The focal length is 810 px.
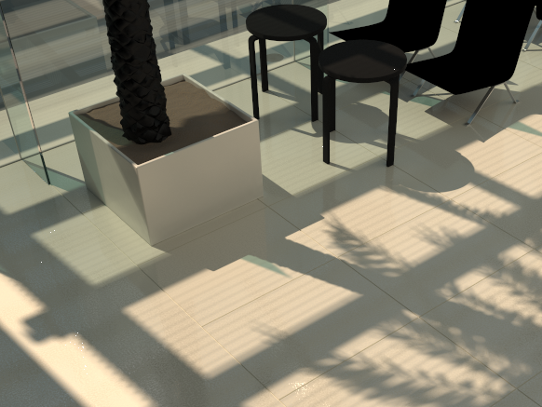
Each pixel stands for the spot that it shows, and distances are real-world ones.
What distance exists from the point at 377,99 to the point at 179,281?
300 cm

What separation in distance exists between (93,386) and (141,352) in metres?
0.37

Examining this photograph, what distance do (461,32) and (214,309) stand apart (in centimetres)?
385

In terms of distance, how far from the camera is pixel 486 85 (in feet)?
23.4

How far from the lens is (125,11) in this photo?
539 centimetres

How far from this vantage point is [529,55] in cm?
827

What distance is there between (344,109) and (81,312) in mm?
3251

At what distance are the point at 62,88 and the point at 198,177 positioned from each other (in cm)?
173

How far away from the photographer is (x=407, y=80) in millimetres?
7916

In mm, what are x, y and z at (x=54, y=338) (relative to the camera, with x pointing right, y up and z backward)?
(-1367, -853, -5149)

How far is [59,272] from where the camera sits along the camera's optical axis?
5.71 metres

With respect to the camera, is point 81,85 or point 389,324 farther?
point 81,85

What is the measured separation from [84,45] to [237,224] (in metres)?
2.05

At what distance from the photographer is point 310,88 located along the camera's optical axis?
25.8 feet

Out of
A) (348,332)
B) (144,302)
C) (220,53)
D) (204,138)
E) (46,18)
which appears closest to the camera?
(348,332)

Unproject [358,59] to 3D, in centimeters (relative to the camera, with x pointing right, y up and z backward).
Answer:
(68, 109, -650)

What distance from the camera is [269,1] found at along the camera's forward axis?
309 inches

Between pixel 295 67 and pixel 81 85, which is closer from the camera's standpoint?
pixel 81 85

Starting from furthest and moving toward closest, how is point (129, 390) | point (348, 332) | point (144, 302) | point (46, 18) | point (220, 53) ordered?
point (220, 53) → point (46, 18) → point (144, 302) → point (348, 332) → point (129, 390)

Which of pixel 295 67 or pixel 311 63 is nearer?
pixel 311 63

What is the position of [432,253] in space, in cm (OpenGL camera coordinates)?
(114, -35, -569)

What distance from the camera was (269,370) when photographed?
190 inches

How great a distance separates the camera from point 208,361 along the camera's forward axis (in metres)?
4.90
